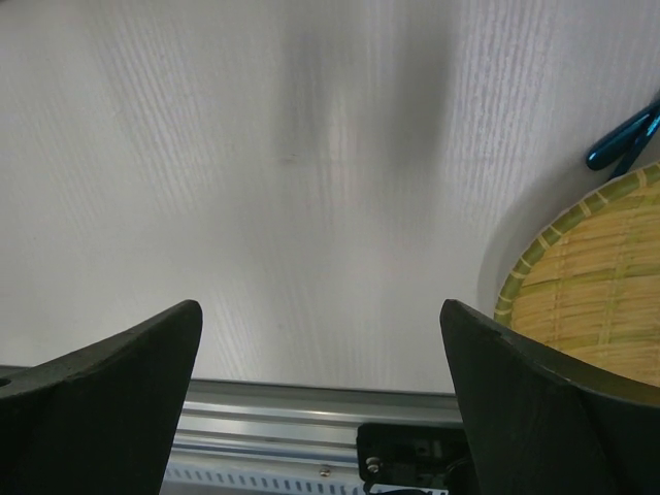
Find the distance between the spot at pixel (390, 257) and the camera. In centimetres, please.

roughly 22.2 cm

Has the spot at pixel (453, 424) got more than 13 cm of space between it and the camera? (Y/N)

Y

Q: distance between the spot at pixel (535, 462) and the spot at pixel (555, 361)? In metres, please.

roughly 0.022 m

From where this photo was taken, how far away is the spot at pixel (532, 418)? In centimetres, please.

roughly 8.5 cm

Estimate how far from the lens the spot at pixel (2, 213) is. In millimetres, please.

roughly 243 mm

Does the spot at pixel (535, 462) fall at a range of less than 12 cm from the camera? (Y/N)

Y

